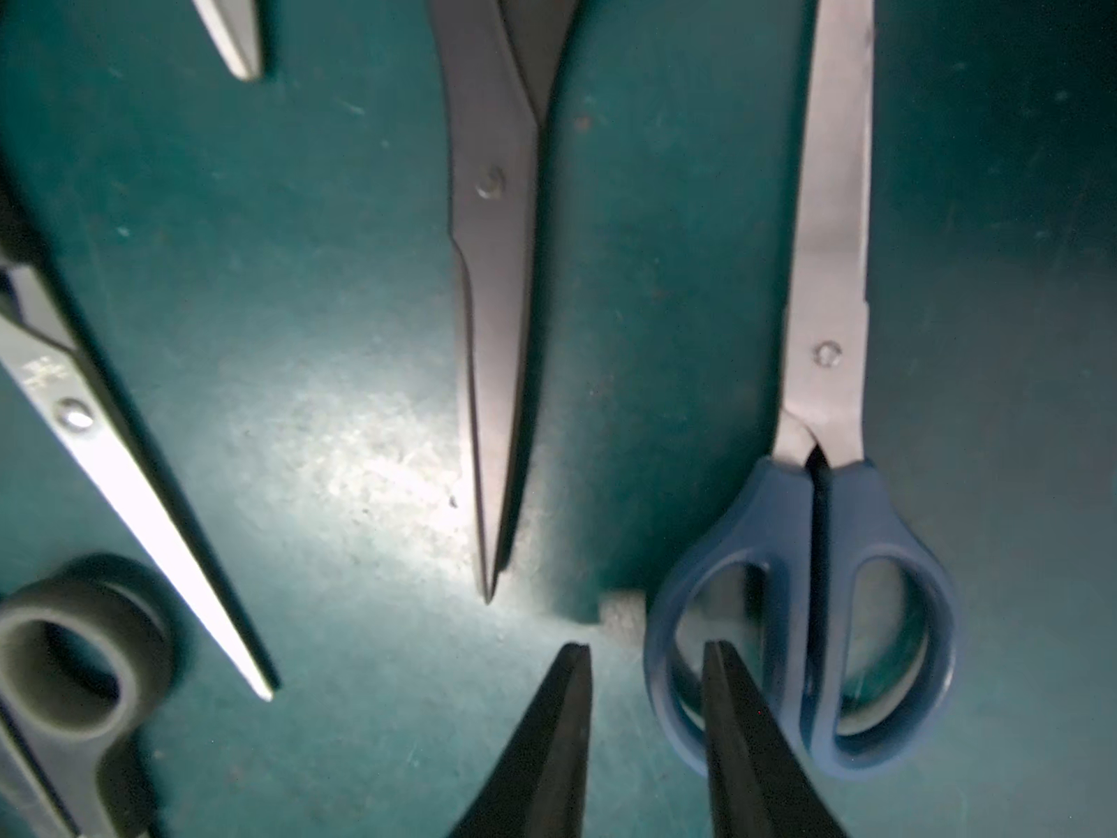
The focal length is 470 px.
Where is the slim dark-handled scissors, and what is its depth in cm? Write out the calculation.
Position in the image: (809, 548)
Edge pixels: (798, 739), (812, 56)
Span in the image = √((812 - 798)² + (739 - 56)²) = 683 px
Actual span ≈ 12.6 cm
Depth = focal length · actual span / span in the image = 470 · 12.6 / 683 = 8.7 cm
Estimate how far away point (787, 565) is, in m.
0.093
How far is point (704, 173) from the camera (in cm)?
8.7
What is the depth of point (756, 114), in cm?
8.5
